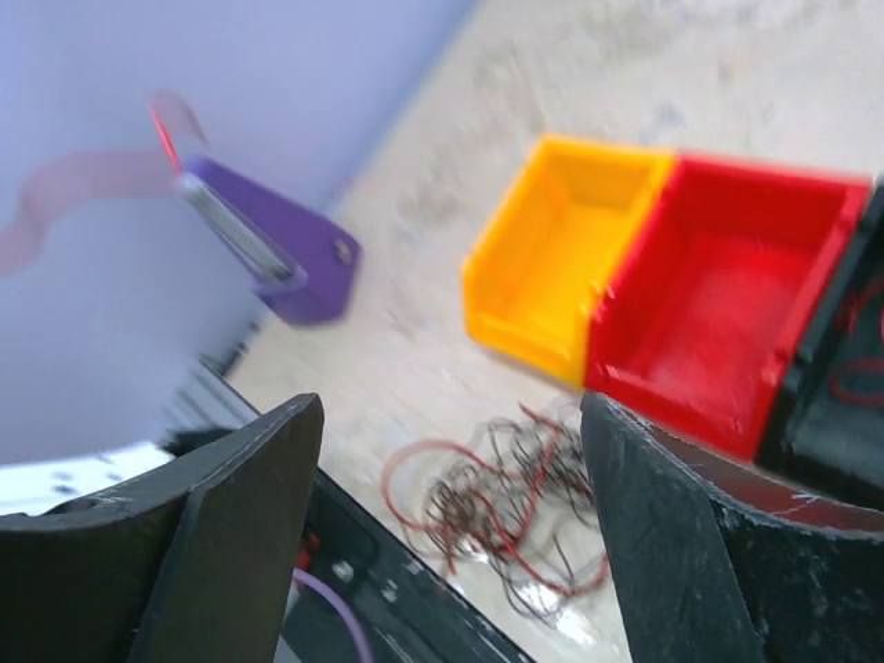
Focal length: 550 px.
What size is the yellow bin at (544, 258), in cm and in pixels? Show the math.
Physical size ≈ 18.3 cm
Edges: (510, 356), (597, 144)
Size in pixels = √((597 - 510)² + (356 - 144)²) = 229 px
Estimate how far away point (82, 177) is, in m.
0.55
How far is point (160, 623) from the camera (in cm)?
6.9
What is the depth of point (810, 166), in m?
0.42
